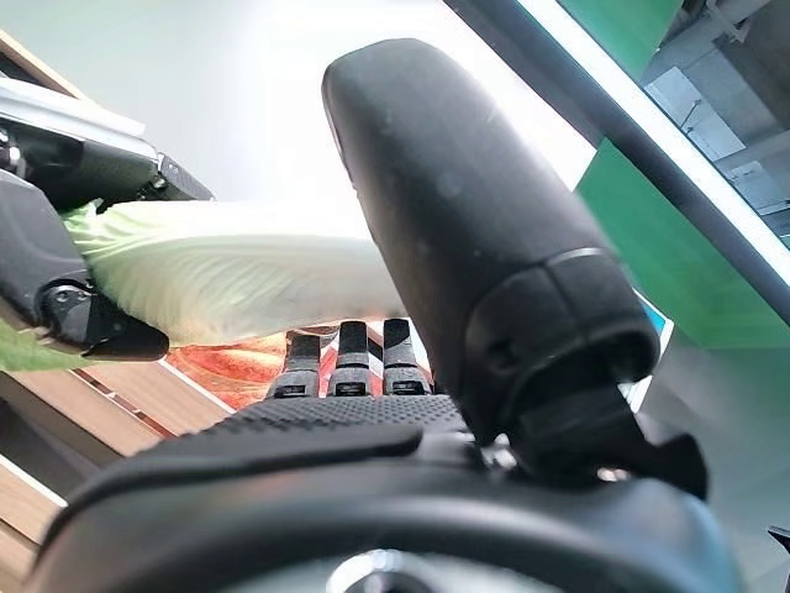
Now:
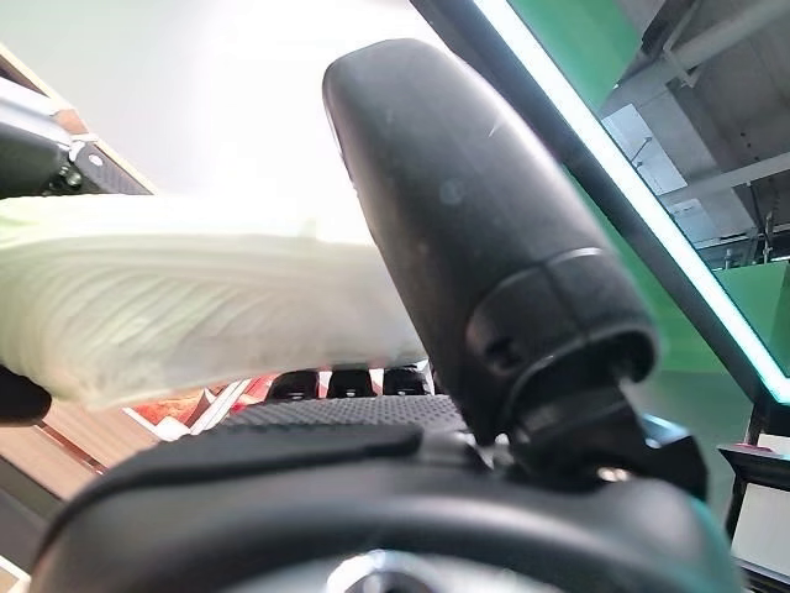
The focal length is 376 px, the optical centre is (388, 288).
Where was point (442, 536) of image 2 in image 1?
on the gripper
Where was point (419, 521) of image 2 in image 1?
on the gripper
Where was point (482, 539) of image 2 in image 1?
on the gripper
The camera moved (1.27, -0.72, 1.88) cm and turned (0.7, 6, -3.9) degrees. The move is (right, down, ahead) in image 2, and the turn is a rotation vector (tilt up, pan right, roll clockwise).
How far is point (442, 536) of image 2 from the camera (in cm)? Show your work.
In image 1: it moves with the camera, so can't triangulate
Estimated depth ~ 4.9 cm
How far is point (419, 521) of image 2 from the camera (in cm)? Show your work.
In image 1: it moves with the camera, so can't triangulate
Estimated depth ~ 5.0 cm
